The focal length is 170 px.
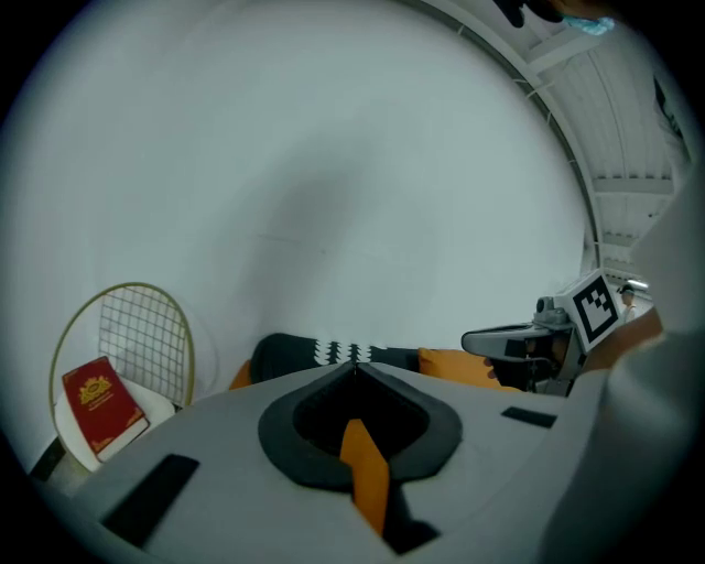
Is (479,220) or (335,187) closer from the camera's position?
(335,187)

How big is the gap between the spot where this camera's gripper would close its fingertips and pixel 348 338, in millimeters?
466

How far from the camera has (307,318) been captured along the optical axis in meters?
0.505

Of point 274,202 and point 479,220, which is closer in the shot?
point 274,202

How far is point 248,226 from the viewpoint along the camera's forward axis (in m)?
0.417

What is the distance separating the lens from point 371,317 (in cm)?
55.6

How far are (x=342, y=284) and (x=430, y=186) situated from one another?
0.464m

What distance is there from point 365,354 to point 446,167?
0.748 meters

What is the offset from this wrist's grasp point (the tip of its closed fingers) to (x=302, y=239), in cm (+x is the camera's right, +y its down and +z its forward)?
(-15.9, -16.7, 35.3)

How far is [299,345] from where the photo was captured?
477 mm

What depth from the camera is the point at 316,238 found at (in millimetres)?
472

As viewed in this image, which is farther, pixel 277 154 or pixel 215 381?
pixel 215 381

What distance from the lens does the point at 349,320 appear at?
538 millimetres

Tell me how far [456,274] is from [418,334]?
284 mm

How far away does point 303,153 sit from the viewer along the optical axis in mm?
415

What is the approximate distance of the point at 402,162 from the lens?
1.593 ft

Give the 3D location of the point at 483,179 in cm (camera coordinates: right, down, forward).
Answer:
(56.9, -44.3, 56.6)

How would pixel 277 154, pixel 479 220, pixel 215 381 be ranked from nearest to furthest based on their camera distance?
pixel 277 154, pixel 215 381, pixel 479 220

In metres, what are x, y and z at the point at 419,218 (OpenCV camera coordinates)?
(0.221, -0.206, 0.533)

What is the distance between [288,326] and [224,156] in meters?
0.563

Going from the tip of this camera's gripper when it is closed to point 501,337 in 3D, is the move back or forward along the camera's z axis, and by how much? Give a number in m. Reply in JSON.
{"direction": "forward", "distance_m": 0.030}

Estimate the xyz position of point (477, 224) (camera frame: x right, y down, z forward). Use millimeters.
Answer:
(519, -231, 594)

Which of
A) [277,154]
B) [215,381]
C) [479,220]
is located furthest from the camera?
[479,220]

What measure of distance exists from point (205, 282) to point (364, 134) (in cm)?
67.9

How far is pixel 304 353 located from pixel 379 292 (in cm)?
30.5

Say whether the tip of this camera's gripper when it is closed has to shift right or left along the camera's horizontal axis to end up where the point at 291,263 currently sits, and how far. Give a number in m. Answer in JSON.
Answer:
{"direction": "left", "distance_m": 0.193}

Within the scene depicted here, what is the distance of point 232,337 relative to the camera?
450 millimetres
